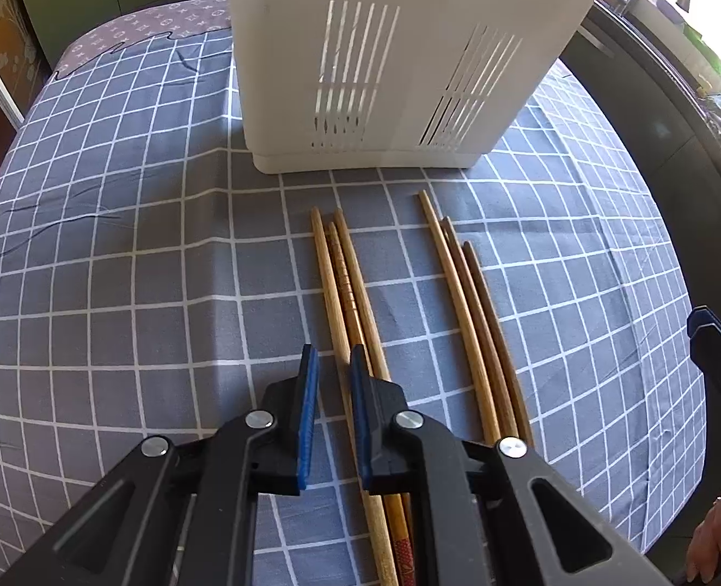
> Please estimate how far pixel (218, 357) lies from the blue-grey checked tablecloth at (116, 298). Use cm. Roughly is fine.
The distance is about 6 cm.
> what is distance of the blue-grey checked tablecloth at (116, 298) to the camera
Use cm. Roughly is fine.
Around 12 cm.
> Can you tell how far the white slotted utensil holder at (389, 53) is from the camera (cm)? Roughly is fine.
Depth: 10 cm.
